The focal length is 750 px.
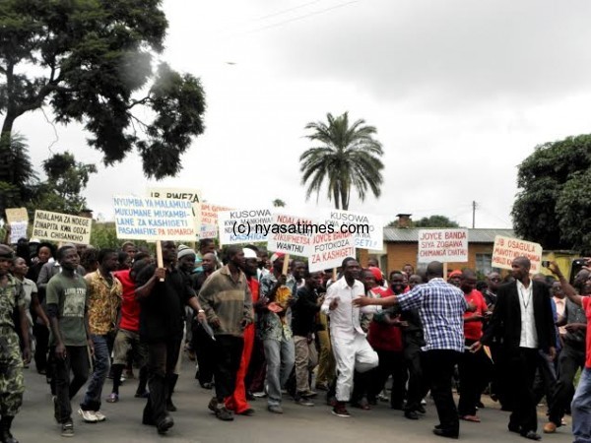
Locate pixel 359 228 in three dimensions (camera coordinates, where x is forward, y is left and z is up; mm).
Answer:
(11844, -1009, -117)

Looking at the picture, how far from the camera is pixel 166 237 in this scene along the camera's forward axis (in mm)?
8164

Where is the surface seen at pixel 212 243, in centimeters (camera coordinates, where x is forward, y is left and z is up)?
(1326, 148, -39)

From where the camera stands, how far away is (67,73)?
36.0 m

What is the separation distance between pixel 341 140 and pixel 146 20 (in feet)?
39.2

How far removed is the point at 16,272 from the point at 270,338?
10.4 ft

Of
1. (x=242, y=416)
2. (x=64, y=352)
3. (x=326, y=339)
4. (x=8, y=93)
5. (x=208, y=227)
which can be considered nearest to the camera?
(x=64, y=352)

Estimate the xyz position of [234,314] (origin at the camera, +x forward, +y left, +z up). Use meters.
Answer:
(8.25, 0.67, -1.03)

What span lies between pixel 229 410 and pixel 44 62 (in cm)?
3200

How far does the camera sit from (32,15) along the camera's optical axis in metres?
35.8

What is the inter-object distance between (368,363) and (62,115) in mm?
31200

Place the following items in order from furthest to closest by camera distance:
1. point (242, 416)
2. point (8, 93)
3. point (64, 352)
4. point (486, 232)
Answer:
point (486, 232), point (8, 93), point (242, 416), point (64, 352)

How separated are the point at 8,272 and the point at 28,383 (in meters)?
3.99

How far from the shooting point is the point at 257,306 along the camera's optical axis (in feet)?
29.6

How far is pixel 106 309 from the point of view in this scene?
329 inches

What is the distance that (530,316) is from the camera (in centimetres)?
837

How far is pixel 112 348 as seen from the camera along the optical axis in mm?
9242

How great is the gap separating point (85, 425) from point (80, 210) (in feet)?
87.7

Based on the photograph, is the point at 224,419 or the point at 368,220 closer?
the point at 224,419

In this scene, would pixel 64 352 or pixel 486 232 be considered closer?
pixel 64 352

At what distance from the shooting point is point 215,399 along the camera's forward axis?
8406 millimetres

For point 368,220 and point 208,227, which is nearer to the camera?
point 368,220

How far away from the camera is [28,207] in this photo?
104 feet
